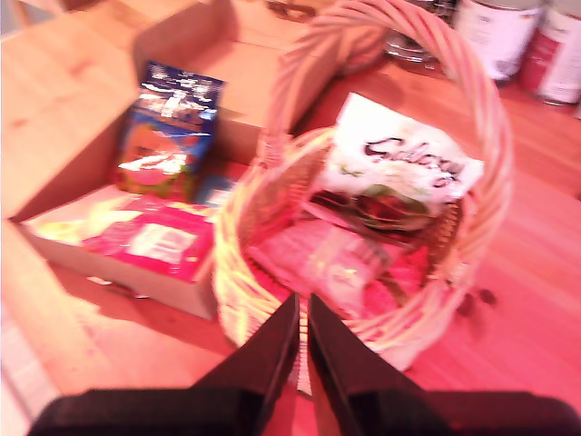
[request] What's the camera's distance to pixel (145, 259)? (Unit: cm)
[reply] approximately 34.7 cm
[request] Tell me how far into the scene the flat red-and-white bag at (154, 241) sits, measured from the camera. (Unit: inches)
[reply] approximately 14.4 in
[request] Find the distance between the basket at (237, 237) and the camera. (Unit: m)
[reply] approximately 0.302 m
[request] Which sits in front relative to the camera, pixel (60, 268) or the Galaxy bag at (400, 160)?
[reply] the Galaxy bag at (400, 160)
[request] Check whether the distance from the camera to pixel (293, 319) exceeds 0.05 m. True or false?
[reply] true
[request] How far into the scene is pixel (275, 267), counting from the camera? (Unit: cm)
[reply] approximately 36.5 cm
